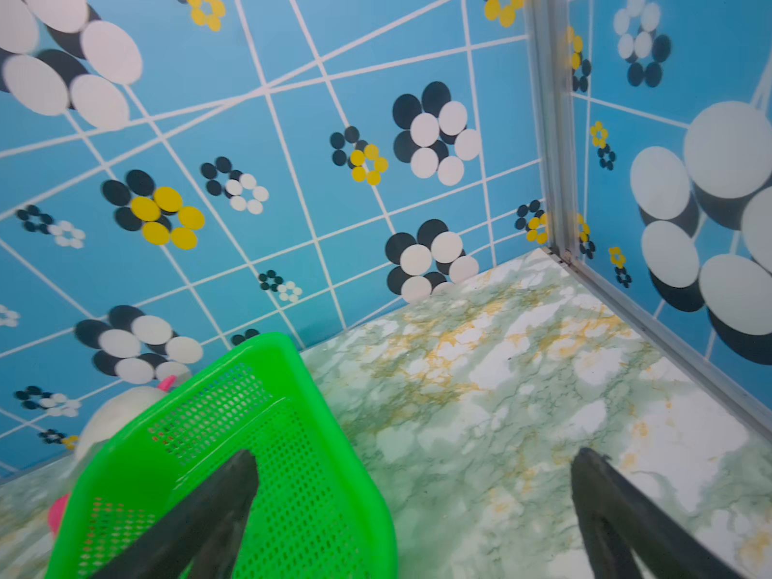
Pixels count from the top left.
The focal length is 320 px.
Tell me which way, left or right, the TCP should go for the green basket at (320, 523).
Left, that's it.
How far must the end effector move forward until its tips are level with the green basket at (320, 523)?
12.7 cm more.
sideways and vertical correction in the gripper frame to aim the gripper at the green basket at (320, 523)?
It's 9.0 cm to the left and 26.5 cm down.
